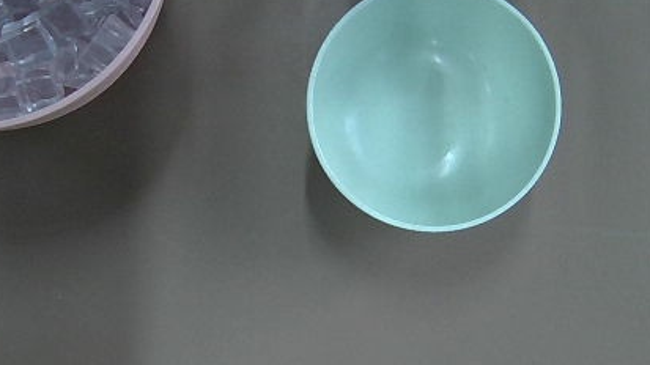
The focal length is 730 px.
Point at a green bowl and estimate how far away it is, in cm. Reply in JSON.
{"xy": [432, 106], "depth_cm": 43.6}
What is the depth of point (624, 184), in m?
0.44
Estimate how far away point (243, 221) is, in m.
0.44
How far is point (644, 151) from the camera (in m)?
0.45
